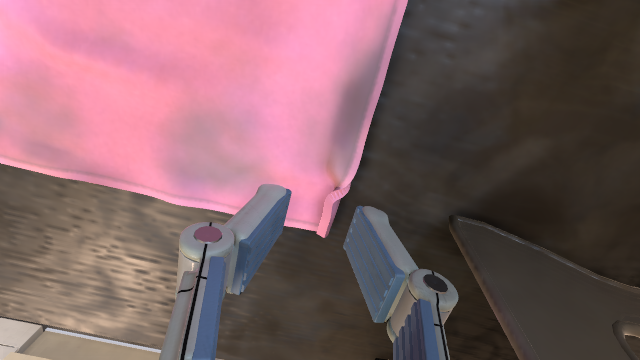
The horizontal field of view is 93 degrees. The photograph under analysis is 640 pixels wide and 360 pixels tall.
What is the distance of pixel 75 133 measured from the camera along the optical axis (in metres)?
0.155

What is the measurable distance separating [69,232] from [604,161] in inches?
12.06

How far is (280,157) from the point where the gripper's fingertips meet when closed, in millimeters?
50

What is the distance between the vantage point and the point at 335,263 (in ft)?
0.626

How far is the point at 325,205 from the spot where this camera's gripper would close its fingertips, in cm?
3.9

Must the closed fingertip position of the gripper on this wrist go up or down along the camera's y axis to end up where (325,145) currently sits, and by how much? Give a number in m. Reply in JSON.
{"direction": "up", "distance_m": 0.039}

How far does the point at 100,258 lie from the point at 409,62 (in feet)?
0.708

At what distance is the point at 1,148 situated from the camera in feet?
0.518

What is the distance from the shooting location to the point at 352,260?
12.6cm

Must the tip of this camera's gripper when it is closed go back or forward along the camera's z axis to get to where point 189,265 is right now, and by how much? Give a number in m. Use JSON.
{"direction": "back", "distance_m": 0.042}

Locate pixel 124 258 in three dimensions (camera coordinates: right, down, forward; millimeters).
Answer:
(-124, 50, 193)

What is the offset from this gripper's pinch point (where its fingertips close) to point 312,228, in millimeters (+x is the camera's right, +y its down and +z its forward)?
(-4, 7, 49)

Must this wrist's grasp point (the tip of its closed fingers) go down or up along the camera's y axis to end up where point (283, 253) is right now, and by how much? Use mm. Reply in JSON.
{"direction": "down", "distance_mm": 24}

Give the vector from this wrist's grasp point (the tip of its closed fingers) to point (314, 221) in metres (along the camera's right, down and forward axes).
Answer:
(-0.002, 0.002, 0.047)

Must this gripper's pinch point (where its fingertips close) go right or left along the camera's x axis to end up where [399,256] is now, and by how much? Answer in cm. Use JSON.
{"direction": "right", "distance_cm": 2.8}

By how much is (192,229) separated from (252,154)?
74 millimetres

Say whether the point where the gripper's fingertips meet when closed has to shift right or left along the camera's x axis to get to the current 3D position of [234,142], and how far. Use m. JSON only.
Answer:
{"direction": "left", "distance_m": 0.043}

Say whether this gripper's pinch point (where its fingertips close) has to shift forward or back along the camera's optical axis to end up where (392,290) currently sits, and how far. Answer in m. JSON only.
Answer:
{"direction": "back", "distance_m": 0.028}

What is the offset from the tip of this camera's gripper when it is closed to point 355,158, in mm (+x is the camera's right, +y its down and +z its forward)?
(19, -32, 28)

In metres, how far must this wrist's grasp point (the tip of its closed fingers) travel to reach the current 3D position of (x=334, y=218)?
0.053
